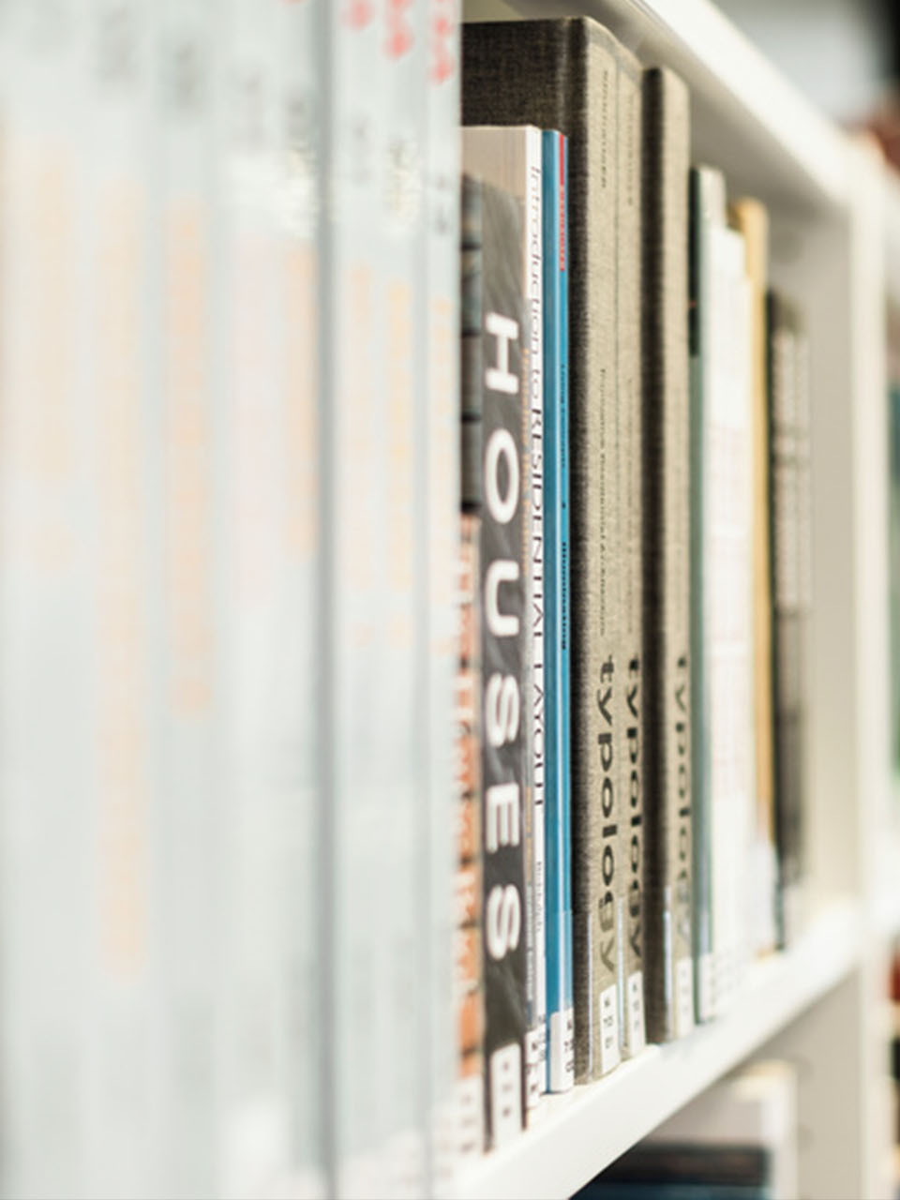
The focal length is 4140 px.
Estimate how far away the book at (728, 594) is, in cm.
127.0
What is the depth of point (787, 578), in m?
1.36
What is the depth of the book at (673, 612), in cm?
120.6
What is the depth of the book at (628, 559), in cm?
118.8
